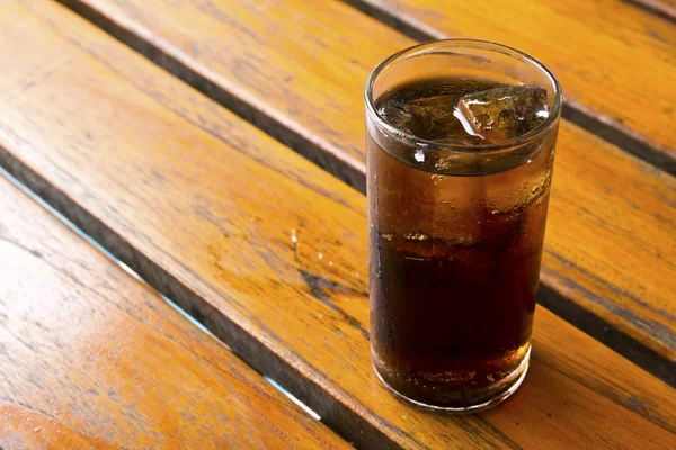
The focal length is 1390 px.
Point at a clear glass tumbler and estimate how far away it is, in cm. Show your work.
Position in the image: (456, 218)
Edges: (446, 407), (467, 39)
Size in pixels = sqrt((467 - 446)**2 + (407 - 39)**2) = 369 px
Actual size ~ 13.2 cm
Depth = focal length * actual size / size in pixels = 1390 * 13.2 / 369 = 49.7 cm
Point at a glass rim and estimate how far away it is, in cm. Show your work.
Position in the image: (461, 45)
Edges: (364, 90), (562, 101)
Size in pixels = sqrt((562 - 364)**2 + (101 - 90)**2) = 198 px
Actual size ~ 7.1 cm
Depth = focal length * actual size / size in pixels = 1390 * 7.1 / 198 = 49.8 cm
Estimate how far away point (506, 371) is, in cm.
53.6
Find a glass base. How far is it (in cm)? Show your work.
Position in the image: (486, 404)
Edges: (385, 388), (521, 384)
Size in pixels = sqrt((521 - 385)**2 + (388 - 384)**2) = 136 px
Actual size ~ 5.3 cm
Depth = focal length * actual size / size in pixels = 1390 * 5.3 / 136 = 54.2 cm
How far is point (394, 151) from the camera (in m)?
0.476
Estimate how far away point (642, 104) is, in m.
0.658
